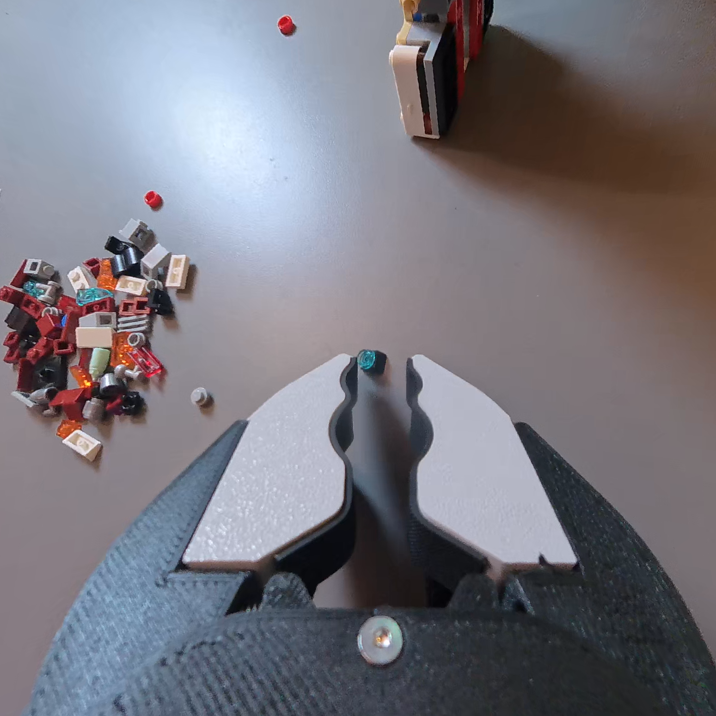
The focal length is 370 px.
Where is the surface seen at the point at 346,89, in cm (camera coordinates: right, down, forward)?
(-0.5, -13.0, 19.4)

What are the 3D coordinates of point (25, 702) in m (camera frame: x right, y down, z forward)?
(-0.140, 0.146, 0.156)

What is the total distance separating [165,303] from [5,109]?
20.6 cm

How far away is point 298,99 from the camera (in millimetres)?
202

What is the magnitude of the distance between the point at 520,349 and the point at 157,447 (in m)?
0.16

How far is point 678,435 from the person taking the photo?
115mm

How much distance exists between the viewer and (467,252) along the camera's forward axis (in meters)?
0.15

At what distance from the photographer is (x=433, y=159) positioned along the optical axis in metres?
0.17

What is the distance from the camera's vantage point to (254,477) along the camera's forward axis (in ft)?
0.26

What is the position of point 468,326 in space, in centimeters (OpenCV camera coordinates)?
(4.4, -1.2, 14.6)

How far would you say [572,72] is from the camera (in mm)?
161

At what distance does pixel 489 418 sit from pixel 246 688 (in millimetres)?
74

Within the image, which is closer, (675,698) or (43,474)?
(675,698)

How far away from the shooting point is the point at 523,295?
0.469ft

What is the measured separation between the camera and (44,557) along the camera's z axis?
6.80 inches

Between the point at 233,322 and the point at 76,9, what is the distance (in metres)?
0.26

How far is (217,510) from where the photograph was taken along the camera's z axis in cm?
7.2

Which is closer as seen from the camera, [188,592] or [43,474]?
[188,592]

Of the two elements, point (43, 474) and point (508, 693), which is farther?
point (43, 474)

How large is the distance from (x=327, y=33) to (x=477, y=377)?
0.20m

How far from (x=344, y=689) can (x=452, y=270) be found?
0.14 meters
